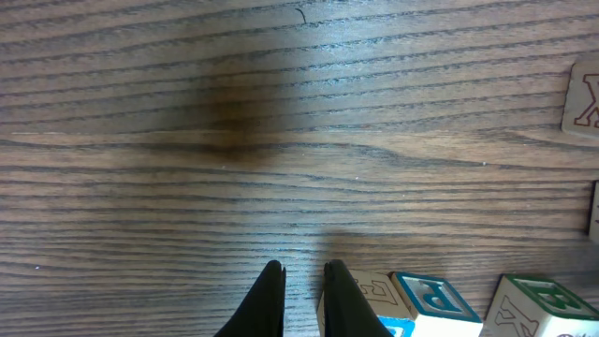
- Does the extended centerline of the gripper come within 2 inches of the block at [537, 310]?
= No
